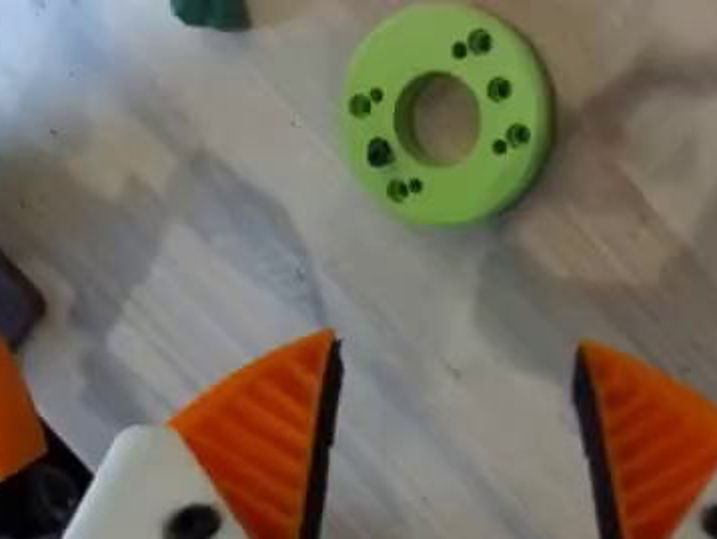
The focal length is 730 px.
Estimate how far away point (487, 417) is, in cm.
35.6
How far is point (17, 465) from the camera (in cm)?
21.3
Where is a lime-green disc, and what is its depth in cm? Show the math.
Pixel: (437, 41)
Edge pixels: (341, 114), (549, 114)
Size in pixels = 549 - 341 = 208 px
Actual size ≈ 8.7 cm
Depth = focal length × actual size / size in pixels = 730 × 8.7 / 208 = 30.5 cm
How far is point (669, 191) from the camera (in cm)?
29.7
